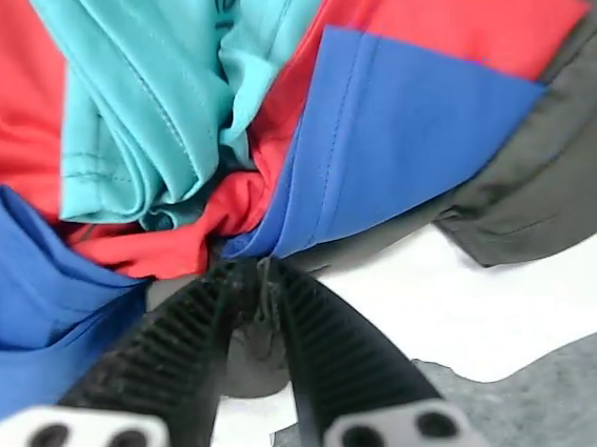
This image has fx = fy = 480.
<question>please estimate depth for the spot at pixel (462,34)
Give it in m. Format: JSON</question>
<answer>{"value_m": 0.161}</answer>
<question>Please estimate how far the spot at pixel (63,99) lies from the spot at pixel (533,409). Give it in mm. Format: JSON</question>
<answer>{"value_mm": 272}</answer>
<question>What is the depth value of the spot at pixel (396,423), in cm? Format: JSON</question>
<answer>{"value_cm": 7.8}</answer>
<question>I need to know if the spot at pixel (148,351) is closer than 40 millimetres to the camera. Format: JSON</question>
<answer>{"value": false}</answer>
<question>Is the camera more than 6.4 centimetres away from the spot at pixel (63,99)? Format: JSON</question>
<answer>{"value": true}</answer>
